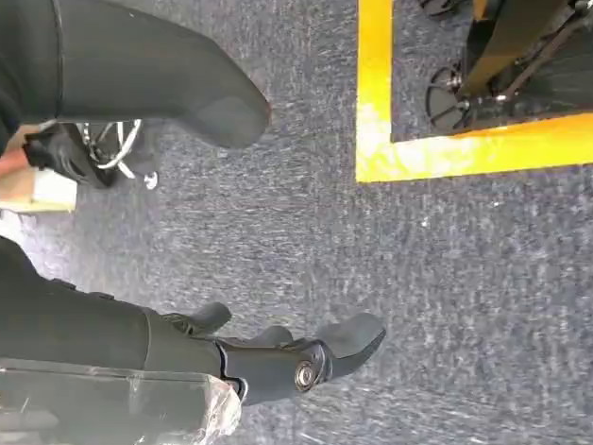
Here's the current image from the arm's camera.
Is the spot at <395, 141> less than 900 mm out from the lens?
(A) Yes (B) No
(A) Yes
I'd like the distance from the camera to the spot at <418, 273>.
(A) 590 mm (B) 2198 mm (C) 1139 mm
(A) 590 mm
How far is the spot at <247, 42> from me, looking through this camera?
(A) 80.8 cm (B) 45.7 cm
(A) 80.8 cm
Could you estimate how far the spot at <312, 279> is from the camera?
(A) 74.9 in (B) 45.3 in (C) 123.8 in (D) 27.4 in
(D) 27.4 in
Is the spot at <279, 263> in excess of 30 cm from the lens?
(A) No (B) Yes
(B) Yes
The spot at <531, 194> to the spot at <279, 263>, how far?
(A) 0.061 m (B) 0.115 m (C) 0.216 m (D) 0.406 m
(D) 0.406 m
